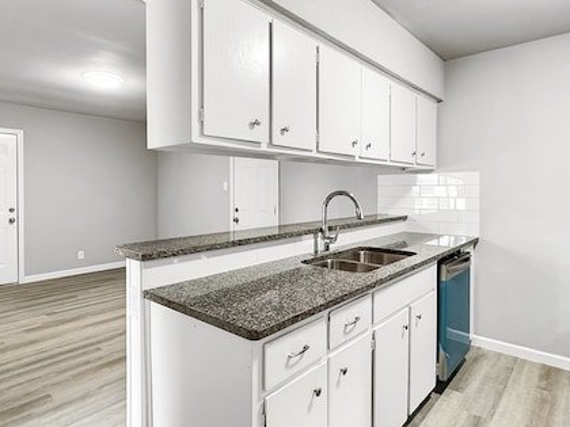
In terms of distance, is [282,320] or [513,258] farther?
[513,258]

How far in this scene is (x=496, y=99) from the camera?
2987 mm

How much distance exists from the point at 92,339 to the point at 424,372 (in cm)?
269

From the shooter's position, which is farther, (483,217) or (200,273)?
(483,217)

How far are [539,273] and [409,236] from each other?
98 centimetres

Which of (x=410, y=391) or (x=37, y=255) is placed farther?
(x=37, y=255)

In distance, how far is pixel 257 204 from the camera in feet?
16.0

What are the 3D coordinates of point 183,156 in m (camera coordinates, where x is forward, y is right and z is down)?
(5.83, -1.62, -0.92)

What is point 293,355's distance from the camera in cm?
124

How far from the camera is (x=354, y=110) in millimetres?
2245

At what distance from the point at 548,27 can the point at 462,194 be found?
1.35 metres

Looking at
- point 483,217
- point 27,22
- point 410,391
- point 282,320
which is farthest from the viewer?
point 483,217

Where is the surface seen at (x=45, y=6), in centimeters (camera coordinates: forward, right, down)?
(233, -156, -135)

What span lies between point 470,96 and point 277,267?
2394 mm

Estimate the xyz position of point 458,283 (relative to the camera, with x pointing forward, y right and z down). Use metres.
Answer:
(2.56, 1.19, 0.48)

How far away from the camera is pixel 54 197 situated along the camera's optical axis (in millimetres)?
5313

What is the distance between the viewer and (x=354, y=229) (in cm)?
272

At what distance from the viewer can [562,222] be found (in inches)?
108

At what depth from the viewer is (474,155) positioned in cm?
312

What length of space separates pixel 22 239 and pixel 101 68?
2918 mm

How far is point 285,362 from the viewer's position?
122 cm

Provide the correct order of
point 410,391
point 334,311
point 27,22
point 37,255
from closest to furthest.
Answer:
point 334,311, point 410,391, point 27,22, point 37,255

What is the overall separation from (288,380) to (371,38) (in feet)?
6.47
